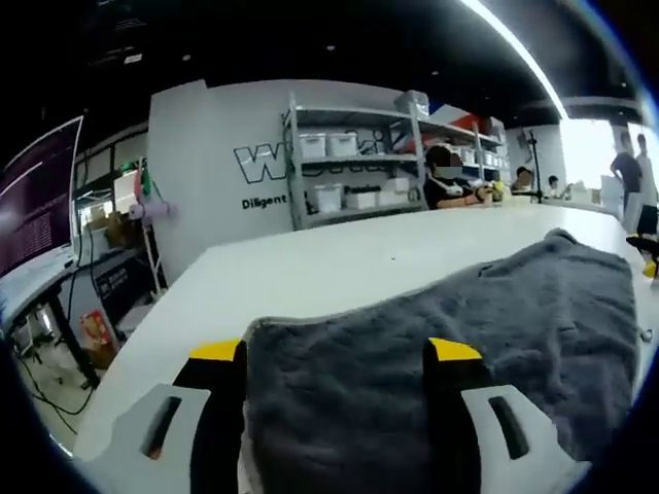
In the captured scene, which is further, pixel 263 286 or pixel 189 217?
pixel 189 217

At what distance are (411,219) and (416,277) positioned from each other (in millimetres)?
649

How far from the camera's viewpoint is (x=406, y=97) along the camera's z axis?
7.706 feet

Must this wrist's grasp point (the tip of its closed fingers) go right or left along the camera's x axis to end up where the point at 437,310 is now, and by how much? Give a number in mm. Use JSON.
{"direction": "right", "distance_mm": 115}

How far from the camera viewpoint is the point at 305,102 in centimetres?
237.0

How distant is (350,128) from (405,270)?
9.268 feet

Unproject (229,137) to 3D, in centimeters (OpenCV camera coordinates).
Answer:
(-122.7, -128.4, 212.6)

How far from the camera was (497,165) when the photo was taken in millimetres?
3068

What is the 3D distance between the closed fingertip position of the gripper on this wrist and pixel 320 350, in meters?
0.067

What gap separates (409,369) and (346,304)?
0.140 m

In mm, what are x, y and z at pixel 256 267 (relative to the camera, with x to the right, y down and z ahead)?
(-178, 48, 487)

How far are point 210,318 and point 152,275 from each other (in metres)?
2.272

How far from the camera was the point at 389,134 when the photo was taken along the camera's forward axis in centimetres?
285.2

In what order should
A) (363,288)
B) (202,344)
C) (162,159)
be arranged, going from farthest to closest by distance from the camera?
(162,159) > (363,288) > (202,344)

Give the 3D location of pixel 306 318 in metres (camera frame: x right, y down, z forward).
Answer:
(-0.030, 0.078, 0.228)

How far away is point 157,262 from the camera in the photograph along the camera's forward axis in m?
1.836

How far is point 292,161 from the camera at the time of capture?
236.0 cm

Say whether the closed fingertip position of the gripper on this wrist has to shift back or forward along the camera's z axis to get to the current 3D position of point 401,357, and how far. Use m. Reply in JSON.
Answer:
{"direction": "forward", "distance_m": 0.032}

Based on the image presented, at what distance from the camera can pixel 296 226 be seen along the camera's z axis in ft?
8.511

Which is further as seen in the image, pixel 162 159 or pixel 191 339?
pixel 162 159

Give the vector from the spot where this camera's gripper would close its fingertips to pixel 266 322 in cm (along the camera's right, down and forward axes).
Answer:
(-6.4, 2.4, 7.5)

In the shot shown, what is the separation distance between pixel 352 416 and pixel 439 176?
1.778 metres

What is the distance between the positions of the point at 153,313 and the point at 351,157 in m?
2.131

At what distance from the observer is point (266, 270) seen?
1.482ft

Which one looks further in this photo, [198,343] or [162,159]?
[162,159]

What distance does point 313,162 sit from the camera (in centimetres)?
195.8

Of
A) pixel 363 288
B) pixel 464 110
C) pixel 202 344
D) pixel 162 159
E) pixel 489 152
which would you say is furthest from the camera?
pixel 464 110
